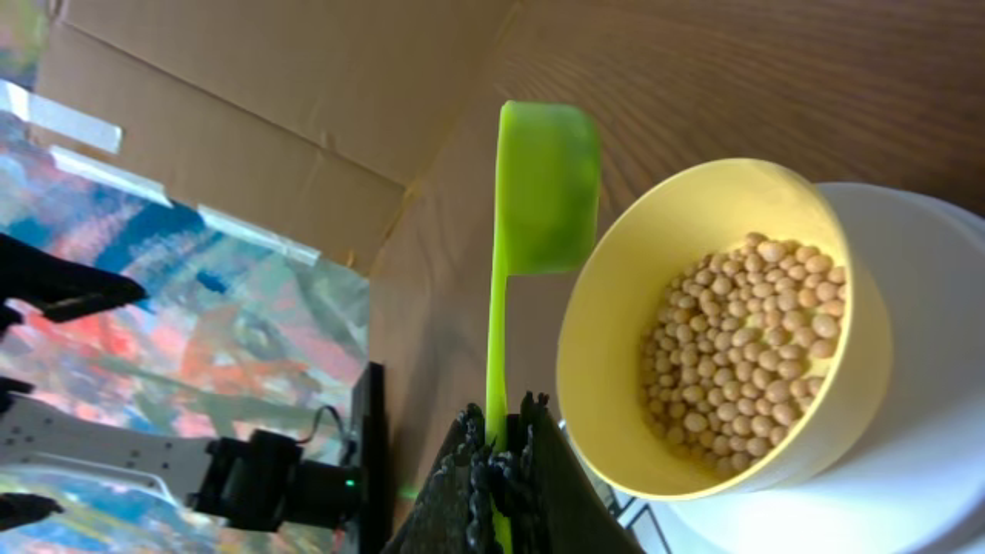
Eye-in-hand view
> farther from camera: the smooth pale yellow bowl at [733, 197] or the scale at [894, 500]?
the smooth pale yellow bowl
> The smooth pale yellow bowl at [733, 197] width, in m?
0.115 m
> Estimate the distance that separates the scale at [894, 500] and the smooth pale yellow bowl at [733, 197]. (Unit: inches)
4.2 in
